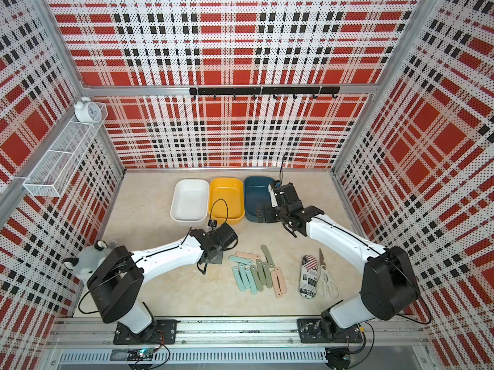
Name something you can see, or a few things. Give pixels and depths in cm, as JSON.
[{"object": "pink knife top", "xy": [244, 254], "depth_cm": 92.6}, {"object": "sage green knife top", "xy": [263, 247], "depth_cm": 95.3}, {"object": "sage knife", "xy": [257, 284], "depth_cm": 84.3}, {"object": "mint knife", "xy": [254, 290], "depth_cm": 83.5}, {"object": "pink knife", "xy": [279, 285], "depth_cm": 84.0}, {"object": "sage knife", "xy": [260, 269], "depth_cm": 88.1}]
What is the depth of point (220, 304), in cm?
80.9
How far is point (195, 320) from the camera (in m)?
0.781
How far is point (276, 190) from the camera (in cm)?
69.8
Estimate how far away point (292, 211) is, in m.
0.677
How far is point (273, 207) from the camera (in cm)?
79.8
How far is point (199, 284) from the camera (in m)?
0.856
